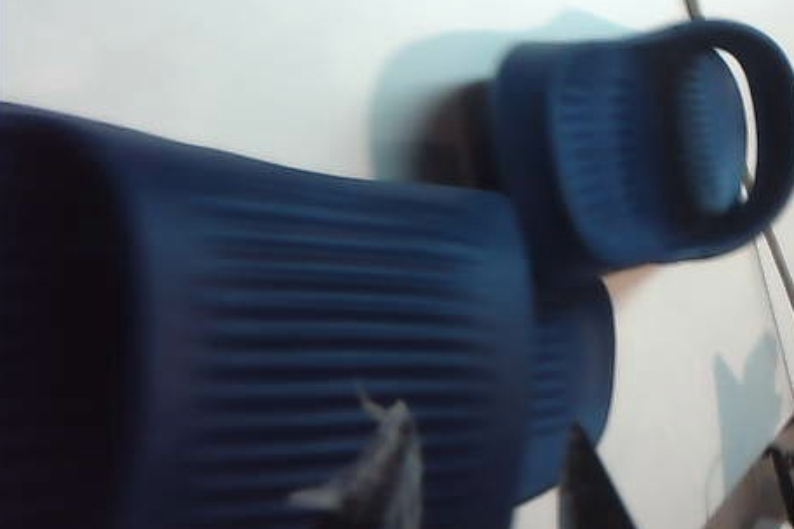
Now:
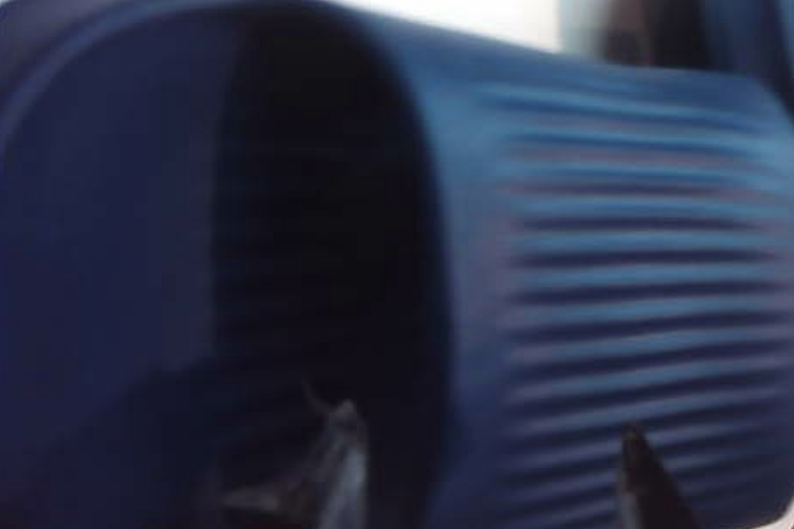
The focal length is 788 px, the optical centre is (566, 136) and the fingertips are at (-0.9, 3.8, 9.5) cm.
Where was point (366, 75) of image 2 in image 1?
[89, 183]
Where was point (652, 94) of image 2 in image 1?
[372, 207]
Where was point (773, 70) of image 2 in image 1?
[543, 190]
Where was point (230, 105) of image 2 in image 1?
out of view
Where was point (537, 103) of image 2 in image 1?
[242, 213]
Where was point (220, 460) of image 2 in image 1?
out of view
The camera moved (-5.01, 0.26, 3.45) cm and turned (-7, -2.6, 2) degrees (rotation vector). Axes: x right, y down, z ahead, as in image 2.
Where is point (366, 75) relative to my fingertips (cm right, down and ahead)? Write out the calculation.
Same point in image 1: (89, 183)
Lens distortion: small
Without the rotation = (89, 183) rotated by (7, 2.6, -2) degrees = (137, 102)
Disparity in x = 137 - 366 = -229 px
Pixels from centre = 137 - 566 = -429 px
Depth = (focal length · move right - pixels from centre · move ahead) / disparity = (788 · (-5.01) - (-429) · 3.45) / (-229) = (-3947.88 - (-1480.05)) / (-229) = -2467.83 / (-229) = 10.8 cm
Right of the camera = (x - centre x) · depth / focal length = (366 - 566) · 10.8 / 788 = -2.7 cm
Down from the camera = (y - centre y) · depth / focal length = (75 - 136) · 10.8 / 788 = -0.8 cm
Offset = (right, down, depth) - fingertips = (-2.7, -0.8, 10.8) - (-0.9, 3.8, 9.5) = (-1.8, -4.6, 1.3) cm
Is that point where the fingertips would close? no
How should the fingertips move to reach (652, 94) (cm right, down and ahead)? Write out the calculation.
Same point in image 1: (372, 207)
Lens distortion: small
Without the rotation = (372, 207) rotated by (7, 2.6, -2) degrees = (411, 116)
Disparity in x = 411 - 652 = -241 px
Pixels from centre = 411 - 566 = -155 px
Depth = (focal length · move right - pixels from centre · move ahead) / disparity = (788 · (-5.01) - (-155) · 3.45) / (-241) = (-3947.88 - (-534.75)) / (-241) = -3413.13 / (-241) = 14.2 cm
Right of the camera = (x - centre x) · depth / focal length = (652 - 566) · 14.2 / 788 = 1.5 cm
Down from the camera = (y - centre y) · depth / focal length = (94 - 136) · 14.2 / 788 = -0.8 cm
Offset = (right, down, depth) - fingertips = (1.5, -0.8, 14.2) - (-0.9, 3.8, 9.5) = (2.4, -4.6, 4.7) cm
Is that point where the fingertips would close? no
